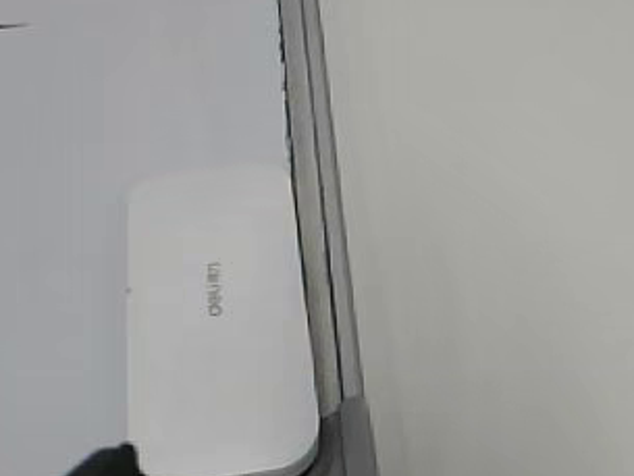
(1) In the actual world, the eraser near (x=219, y=335) is how far from the surface at (x=314, y=238)? Answer in cm. Answer in JSON.
Solution: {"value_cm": 6.8}
(2) distance camera the surface at (x=454, y=144)
Answer in cm. Answer in JSON.
Solution: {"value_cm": 45.3}
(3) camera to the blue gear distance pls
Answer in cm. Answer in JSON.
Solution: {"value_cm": null}
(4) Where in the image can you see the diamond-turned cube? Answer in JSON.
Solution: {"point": null}
